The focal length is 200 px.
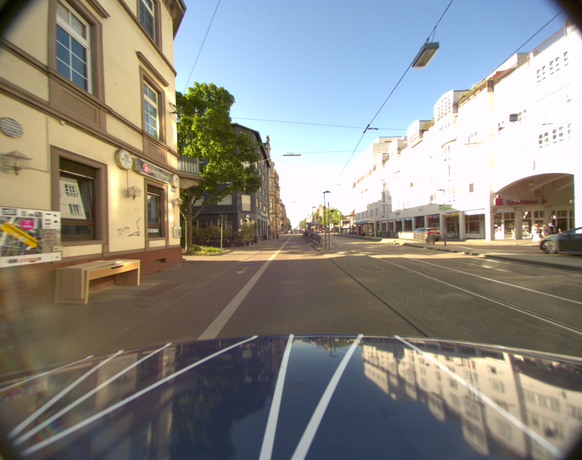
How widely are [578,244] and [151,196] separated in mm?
18928

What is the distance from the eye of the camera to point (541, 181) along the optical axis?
19765 mm

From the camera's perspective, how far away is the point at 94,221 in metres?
5.52

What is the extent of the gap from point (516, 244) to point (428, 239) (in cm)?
716

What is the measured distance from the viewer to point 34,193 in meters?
4.20

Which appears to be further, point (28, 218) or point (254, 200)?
point (254, 200)

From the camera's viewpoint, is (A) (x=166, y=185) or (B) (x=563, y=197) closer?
(A) (x=166, y=185)

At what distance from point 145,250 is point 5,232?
3823mm

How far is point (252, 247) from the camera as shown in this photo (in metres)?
21.7

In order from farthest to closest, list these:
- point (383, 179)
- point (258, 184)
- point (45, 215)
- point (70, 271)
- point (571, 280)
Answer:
point (383, 179) → point (258, 184) → point (571, 280) → point (70, 271) → point (45, 215)

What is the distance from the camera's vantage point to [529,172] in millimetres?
18037

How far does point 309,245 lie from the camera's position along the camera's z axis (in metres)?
22.6

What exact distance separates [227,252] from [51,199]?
12.0 meters

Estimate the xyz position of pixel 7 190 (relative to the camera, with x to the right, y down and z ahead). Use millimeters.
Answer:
(-5304, -782, 3805)

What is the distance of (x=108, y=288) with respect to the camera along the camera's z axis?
5696 mm

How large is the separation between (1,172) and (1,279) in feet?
6.34

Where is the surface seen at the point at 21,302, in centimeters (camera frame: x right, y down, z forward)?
(-514, 133, 388)

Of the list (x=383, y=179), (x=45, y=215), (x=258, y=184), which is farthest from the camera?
(x=383, y=179)

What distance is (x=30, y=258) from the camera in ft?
12.4

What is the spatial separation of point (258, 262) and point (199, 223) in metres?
23.6

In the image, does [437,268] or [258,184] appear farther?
[258,184]

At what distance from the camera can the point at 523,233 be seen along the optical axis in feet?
71.0

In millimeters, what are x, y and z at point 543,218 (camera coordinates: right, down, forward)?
(26287, -1453, 21328)
